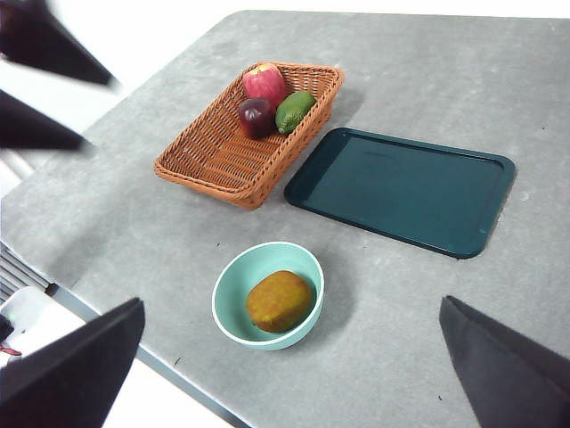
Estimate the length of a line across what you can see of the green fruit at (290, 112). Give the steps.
Actual size ≈ 7.5 cm
Opposite edges: (277, 128), (308, 92)
Size in the image = √((308 - 277)² + (128 - 92)²) = 48 px
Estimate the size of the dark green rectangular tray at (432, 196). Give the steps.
Actual size ≈ 26.6 cm
Opposite edges: (311, 155), (497, 212)
Size in the image = √((497 - 311)² + (212 - 155)²) = 195 px
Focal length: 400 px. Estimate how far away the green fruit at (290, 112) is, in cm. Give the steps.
Distance = focal length · actual size / size in the image = 400 · 7.5 / 48 = 62.5 cm
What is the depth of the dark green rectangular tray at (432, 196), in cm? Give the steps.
Distance = focal length · actual size / size in the image = 400 · 26.6 / 195 = 54.6 cm
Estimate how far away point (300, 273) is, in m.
0.453
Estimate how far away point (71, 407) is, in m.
0.089
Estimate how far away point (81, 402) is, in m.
0.093
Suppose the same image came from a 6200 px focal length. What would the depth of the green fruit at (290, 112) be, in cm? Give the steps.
Distance = focal length · actual size / size in the image = 6200 · 7.5 / 48 = 968.8 cm
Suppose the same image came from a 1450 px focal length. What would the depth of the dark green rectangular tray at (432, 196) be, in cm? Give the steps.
Distance = focal length · actual size / size in the image = 1450 · 26.6 / 195 = 197.8 cm
